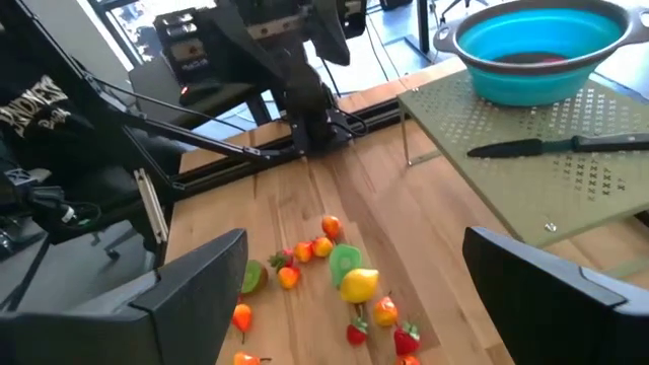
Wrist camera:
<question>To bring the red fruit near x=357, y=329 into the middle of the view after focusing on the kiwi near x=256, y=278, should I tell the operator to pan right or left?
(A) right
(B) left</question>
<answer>(A) right</answer>
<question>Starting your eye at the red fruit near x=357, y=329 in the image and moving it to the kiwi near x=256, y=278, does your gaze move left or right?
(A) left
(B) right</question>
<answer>(A) left</answer>
